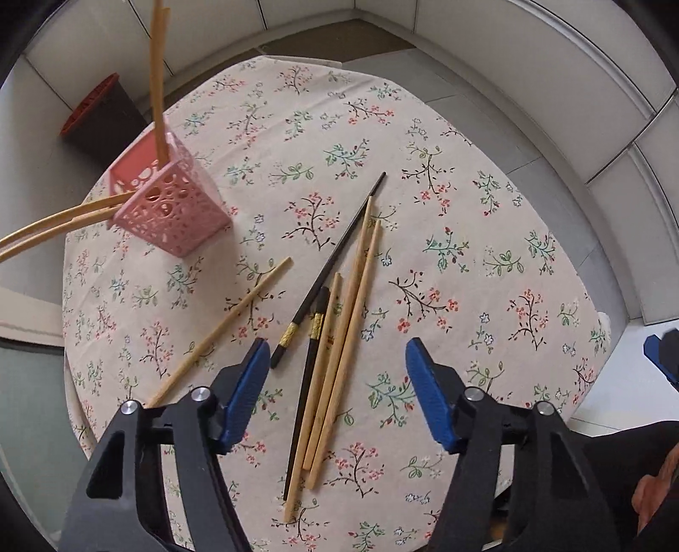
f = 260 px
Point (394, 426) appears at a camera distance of 7 inches.
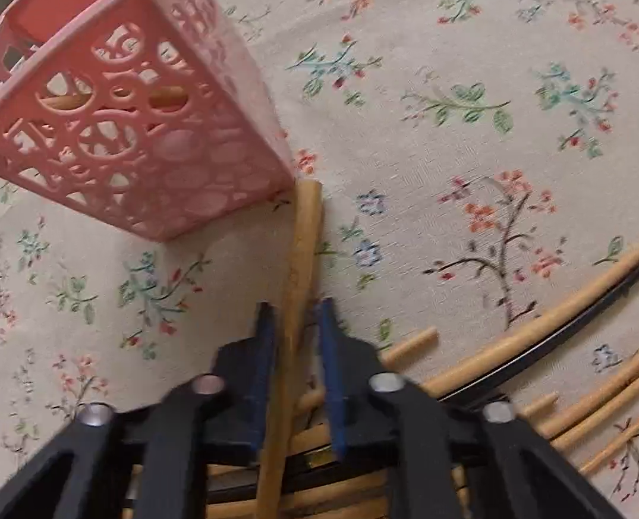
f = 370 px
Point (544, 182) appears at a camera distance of 5 inches.
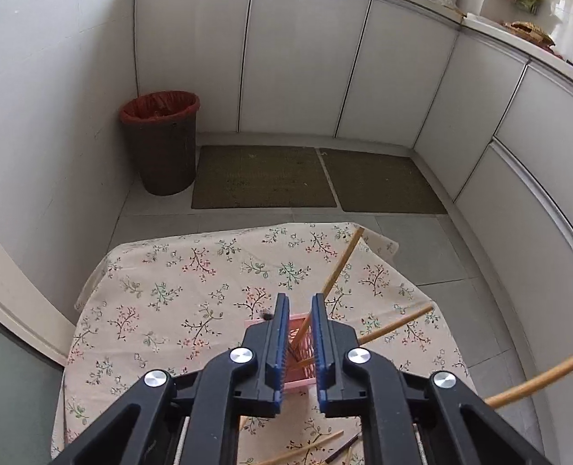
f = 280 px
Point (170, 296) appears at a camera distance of 15 inches.
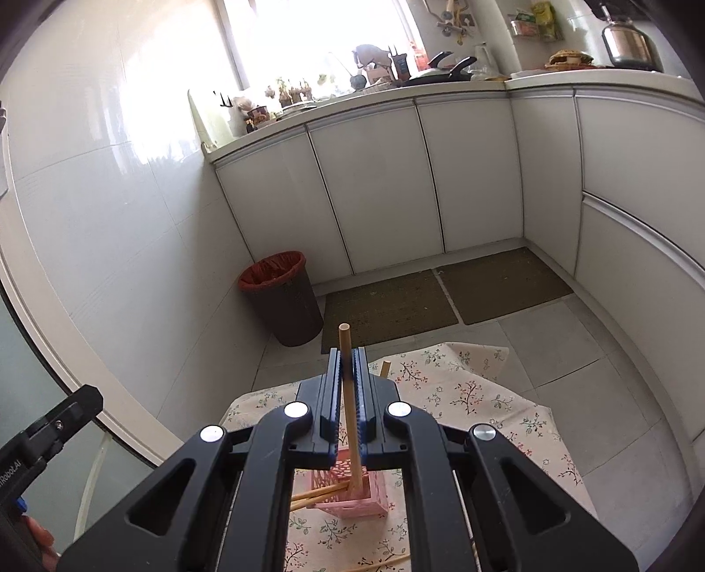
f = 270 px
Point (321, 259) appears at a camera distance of 45 inches.
